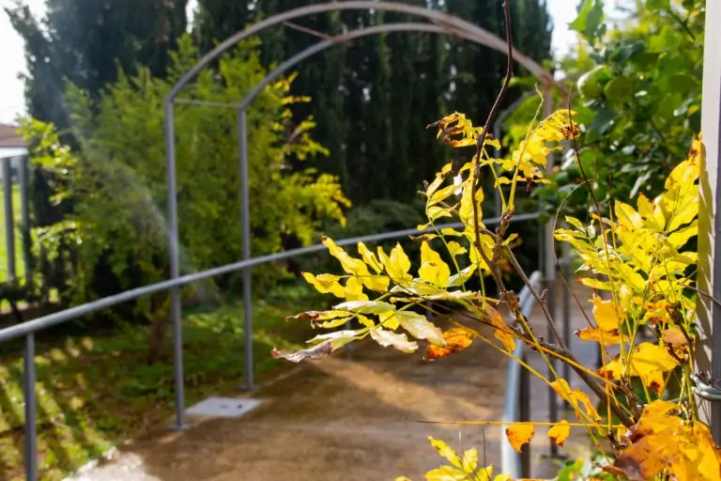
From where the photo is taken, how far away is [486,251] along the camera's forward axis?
2.62 ft

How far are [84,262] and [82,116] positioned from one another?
3.86 feet

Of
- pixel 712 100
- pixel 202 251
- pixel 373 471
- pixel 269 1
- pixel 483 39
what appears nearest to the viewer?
pixel 712 100

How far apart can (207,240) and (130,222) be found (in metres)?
0.56

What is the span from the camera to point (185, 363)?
6.00m

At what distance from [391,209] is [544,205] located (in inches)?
227

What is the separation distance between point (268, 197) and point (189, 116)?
2.66 ft

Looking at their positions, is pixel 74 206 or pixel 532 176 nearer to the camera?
pixel 532 176

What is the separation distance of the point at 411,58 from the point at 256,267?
3.70 metres

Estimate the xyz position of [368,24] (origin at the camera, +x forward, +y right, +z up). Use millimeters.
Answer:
(9125, 85, 2303)

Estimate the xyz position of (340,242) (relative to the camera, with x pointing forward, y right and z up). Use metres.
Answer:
(4.05, -0.10, -0.01)

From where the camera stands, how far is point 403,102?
902 cm

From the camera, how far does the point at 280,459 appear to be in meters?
3.54

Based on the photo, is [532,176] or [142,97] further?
[142,97]

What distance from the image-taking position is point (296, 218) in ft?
20.3

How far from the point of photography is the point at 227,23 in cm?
812

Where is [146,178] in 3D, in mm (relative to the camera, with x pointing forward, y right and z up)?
(5930, -1483, 427)

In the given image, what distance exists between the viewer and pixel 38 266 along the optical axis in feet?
22.7

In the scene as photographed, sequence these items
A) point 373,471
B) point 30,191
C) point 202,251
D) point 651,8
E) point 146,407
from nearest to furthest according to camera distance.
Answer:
point 651,8 < point 373,471 < point 146,407 < point 202,251 < point 30,191

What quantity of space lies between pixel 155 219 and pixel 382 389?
2.13m

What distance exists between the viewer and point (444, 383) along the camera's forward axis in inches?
192

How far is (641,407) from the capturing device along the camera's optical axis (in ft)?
2.57

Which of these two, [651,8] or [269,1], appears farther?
[269,1]
